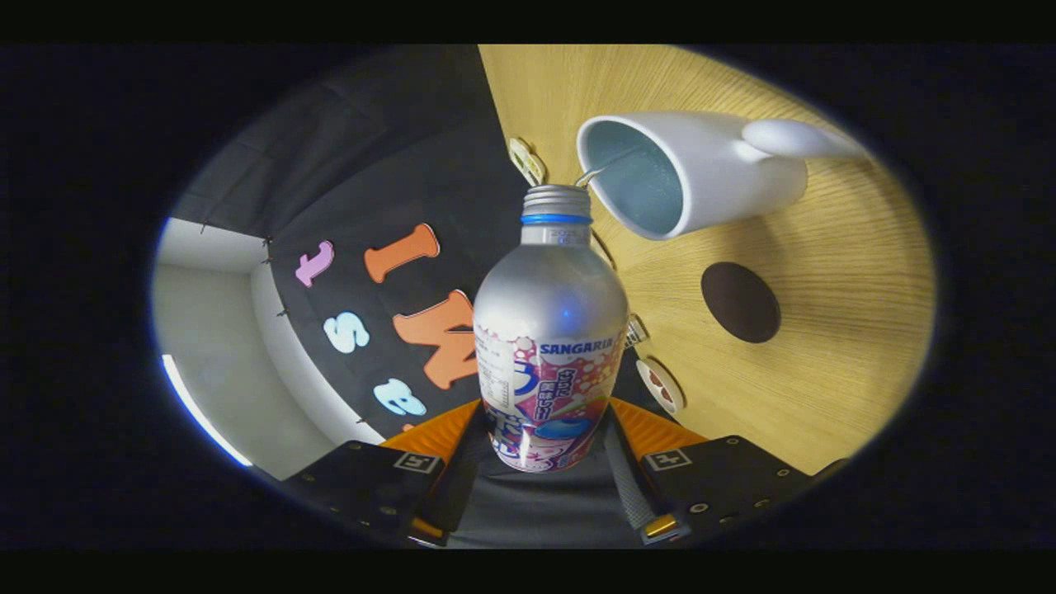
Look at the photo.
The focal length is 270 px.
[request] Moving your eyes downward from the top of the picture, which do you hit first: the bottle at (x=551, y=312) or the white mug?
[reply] The white mug
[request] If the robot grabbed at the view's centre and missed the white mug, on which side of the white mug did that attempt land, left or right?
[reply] Left
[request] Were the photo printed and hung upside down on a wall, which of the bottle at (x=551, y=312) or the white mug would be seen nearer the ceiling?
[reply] The bottle
